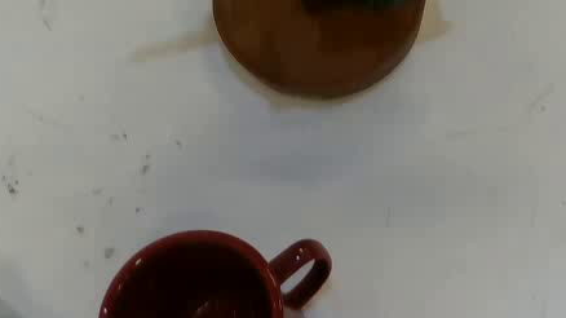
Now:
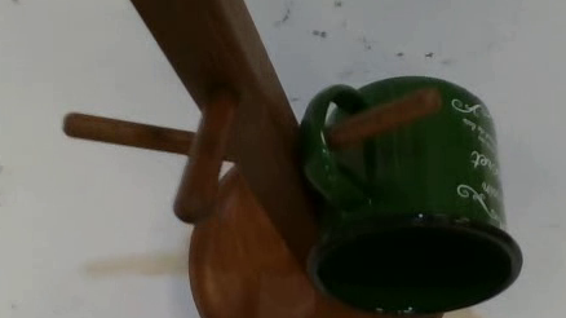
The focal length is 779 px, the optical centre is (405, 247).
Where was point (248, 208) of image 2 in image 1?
out of view
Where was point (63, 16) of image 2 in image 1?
out of view
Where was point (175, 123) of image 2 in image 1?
out of view
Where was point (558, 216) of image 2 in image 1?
out of view
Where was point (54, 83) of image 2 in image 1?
out of view
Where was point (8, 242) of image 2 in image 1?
[62, 51]
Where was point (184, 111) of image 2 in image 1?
out of view
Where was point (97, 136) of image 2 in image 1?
out of view
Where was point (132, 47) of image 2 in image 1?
out of view
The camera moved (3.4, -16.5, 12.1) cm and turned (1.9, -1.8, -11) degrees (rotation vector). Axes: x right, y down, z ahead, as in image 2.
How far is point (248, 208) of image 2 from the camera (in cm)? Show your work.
Same point in image 1: out of view, so can't triangulate
Estimated depth ≈ 44.1 cm
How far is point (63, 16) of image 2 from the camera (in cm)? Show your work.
Same point in image 1: out of view, so can't triangulate
Estimated depth ≈ 52.6 cm
